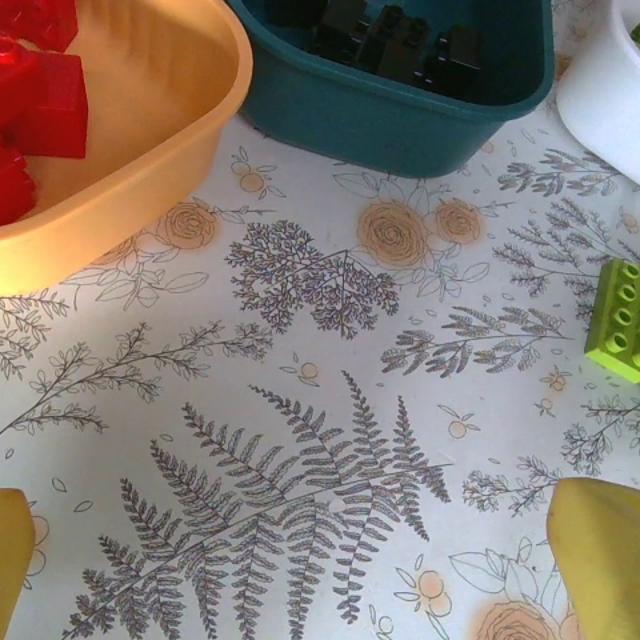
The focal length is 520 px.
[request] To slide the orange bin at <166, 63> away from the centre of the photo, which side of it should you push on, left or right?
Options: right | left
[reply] right
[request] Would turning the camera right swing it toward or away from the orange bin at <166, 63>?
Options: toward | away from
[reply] away from
